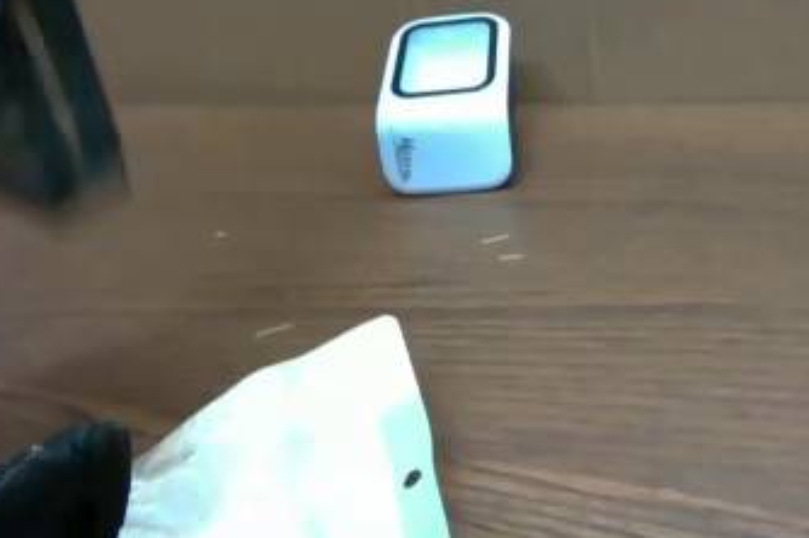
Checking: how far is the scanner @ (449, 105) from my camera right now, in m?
0.518 meters

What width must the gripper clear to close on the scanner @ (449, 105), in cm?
9.2 centimeters

